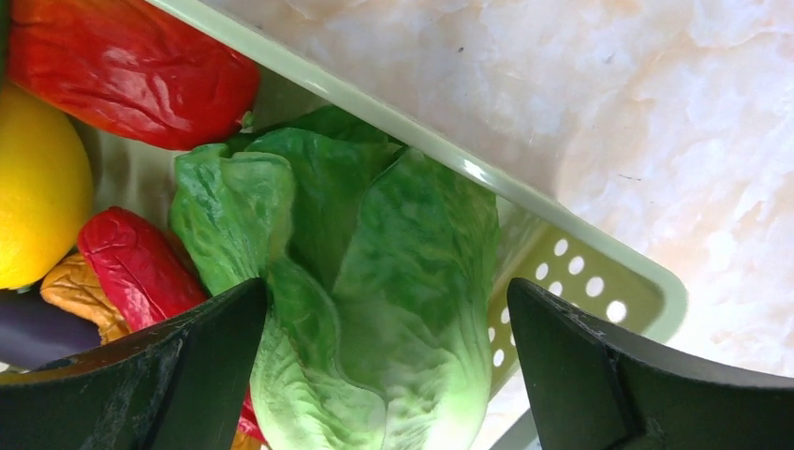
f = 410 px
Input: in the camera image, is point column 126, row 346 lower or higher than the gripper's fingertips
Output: lower
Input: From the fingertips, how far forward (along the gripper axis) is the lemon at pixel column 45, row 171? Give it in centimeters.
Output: 3.2 cm
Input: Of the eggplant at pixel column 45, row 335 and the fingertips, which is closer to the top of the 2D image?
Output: the fingertips
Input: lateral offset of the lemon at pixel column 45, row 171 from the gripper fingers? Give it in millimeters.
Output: 126 mm to the left
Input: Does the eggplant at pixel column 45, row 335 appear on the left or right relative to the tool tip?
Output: left
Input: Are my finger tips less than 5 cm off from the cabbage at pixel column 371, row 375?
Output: yes
